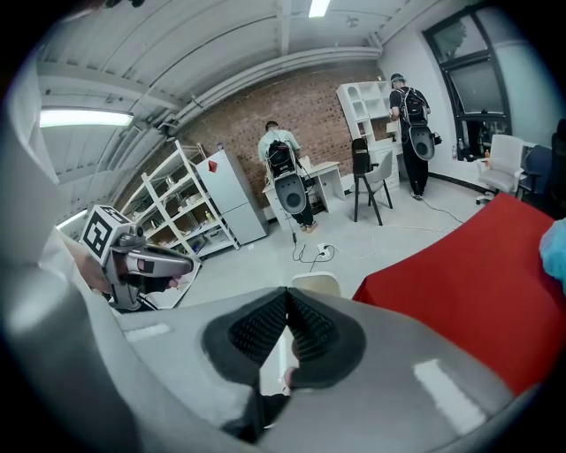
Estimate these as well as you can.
distance camera to the spot at column 195, row 193 = 237 cm
measured depth of the spot at column 230, row 165 = 171 cm
shallower of the spot at column 248, row 198 and the spot at column 328, row 181 = the spot at column 248, row 198
the spot at column 268, row 192 z-depth = 192 cm
the spot at column 394, row 158 z-depth = 163 cm
the spot at column 363, row 126 distance from viewpoint = 185 cm
